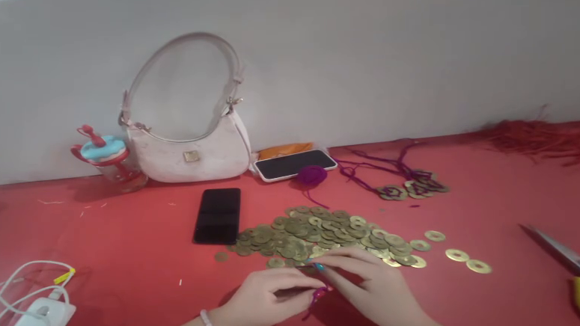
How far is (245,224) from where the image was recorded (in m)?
0.39

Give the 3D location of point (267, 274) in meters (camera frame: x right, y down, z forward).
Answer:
(-0.018, 0.163, 0.247)

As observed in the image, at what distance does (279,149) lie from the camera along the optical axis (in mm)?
564

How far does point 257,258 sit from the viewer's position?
0.34 metres

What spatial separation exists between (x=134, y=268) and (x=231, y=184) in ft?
0.94

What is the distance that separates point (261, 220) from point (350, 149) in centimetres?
30.9

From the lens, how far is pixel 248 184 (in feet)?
1.61

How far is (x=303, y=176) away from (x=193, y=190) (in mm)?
222

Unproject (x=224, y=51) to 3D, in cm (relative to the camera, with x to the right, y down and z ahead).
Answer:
(-10.4, -22.8, 40.9)

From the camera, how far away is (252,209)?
42.5cm

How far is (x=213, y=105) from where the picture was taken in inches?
18.27

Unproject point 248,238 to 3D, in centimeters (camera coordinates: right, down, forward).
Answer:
(-5.9, 16.1, 36.6)

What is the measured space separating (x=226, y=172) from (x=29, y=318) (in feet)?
1.47

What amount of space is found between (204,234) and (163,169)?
212 millimetres

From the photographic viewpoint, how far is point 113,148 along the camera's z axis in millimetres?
387

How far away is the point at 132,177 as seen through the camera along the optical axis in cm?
45.0

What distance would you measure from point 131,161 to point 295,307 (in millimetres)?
442

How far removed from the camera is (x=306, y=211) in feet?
1.42
